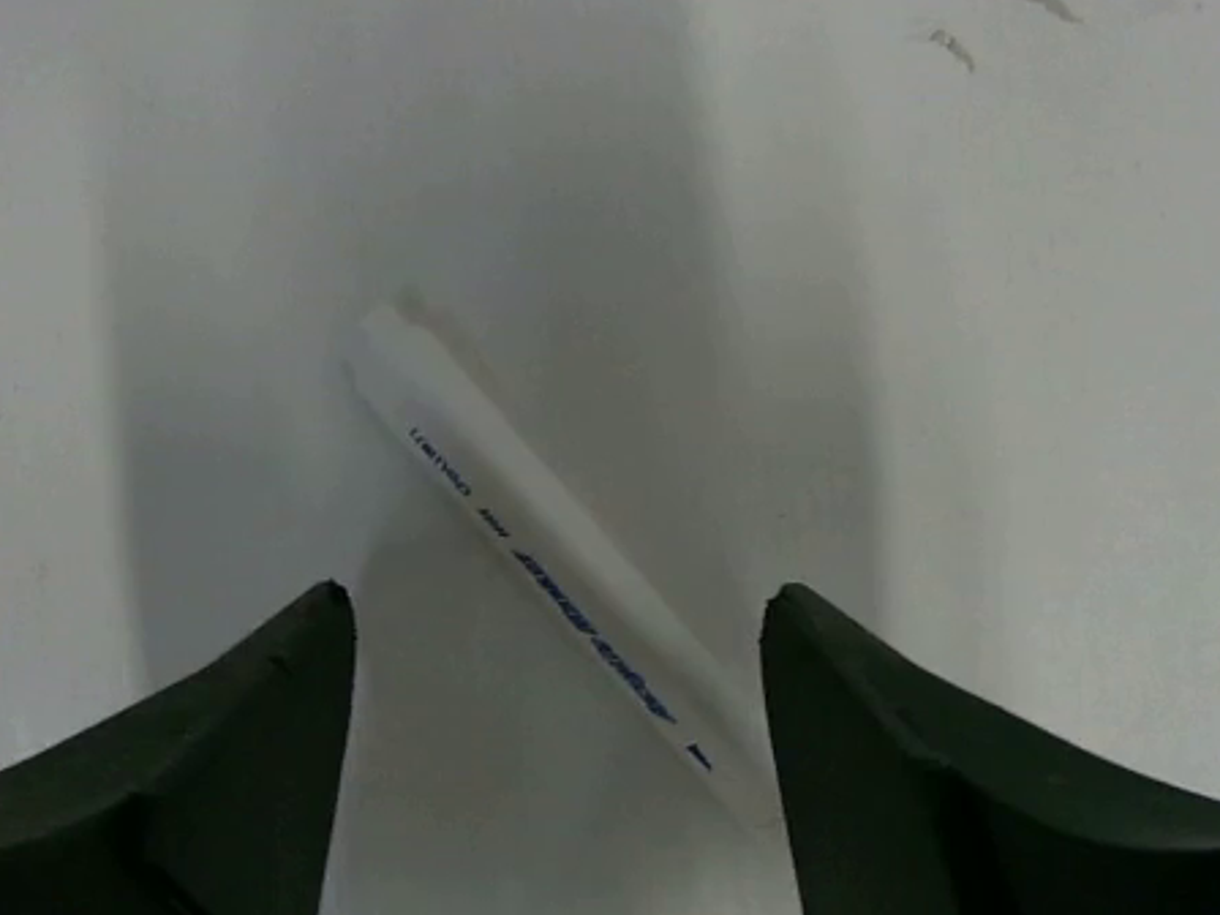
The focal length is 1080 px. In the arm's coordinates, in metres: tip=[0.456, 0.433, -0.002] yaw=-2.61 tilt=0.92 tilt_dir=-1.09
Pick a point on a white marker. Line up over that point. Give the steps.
White marker: pixel (428, 401)
Going straight down, the gripper lands at: (553, 606)
Offset right in the image ≈ -0.019 m
Offset up in the image ≈ 0.031 m
Image right, in the arm's axes = (cos(yaw), sin(yaw)) = (cos(-2.61), sin(-2.61)) = (-0.862, -0.507)
Image up, in the arm's axes = (-sin(yaw), cos(yaw)) = (0.507, -0.862)
Move = offset right × image right + offset up × image up = -0.019 × (-0.862, -0.507) + 0.031 × (0.507, -0.862) = (0.032, -0.017) m
Target = tip + move = (0.456, 0.433) + (0.032, -0.017) = (0.488, 0.416) m
Length of the move = √(0.032² + (-0.017)²) = 0.036 m
Already lined up (within 0.02 m)? 0.036 ≥ 0.02, so no
